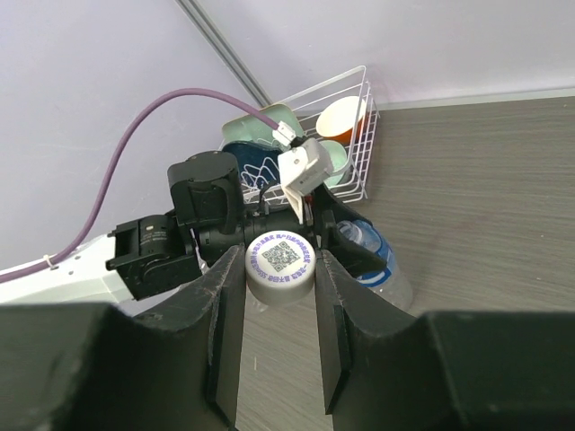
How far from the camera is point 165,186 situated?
864 mm

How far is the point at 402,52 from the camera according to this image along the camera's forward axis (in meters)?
0.693

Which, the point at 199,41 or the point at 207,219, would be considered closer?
the point at 207,219

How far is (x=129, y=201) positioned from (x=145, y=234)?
0.488 meters

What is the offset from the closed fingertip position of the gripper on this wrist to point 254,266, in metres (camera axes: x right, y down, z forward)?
(-0.010, 0.002, -0.014)

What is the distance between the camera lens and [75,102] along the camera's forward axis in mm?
697

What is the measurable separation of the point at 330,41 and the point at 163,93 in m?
0.402

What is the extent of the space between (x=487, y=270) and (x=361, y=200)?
10.34 inches

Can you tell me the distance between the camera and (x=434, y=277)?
0.530m

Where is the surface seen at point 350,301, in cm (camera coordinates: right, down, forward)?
(1.6, 2.2, 9.0)

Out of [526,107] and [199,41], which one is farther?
[199,41]

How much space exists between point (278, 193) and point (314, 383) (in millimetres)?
390

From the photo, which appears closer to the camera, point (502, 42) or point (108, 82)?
point (502, 42)

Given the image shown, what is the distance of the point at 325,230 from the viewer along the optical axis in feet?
1.123

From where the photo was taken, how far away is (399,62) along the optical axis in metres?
0.718

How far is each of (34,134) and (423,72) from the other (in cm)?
76.7

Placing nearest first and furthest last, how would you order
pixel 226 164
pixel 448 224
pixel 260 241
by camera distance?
pixel 260 241, pixel 226 164, pixel 448 224

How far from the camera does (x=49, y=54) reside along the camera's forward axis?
0.656 m

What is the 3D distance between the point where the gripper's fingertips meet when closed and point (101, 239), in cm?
30.0

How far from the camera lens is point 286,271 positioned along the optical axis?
13.4 centimetres

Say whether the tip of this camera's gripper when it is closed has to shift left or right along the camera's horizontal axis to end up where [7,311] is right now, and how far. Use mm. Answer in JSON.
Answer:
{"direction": "left", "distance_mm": 24}

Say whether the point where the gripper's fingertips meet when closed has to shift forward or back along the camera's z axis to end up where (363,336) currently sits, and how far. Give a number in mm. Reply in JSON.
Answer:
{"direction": "back", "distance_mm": 86}

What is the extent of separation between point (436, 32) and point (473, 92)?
145 mm

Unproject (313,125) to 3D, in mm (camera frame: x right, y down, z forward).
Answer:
(60, -223, 874)

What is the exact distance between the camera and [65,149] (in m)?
0.696

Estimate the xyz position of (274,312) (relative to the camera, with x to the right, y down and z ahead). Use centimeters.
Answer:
(-2.7, 18.1, 65.6)

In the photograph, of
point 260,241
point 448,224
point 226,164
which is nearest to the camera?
point 260,241
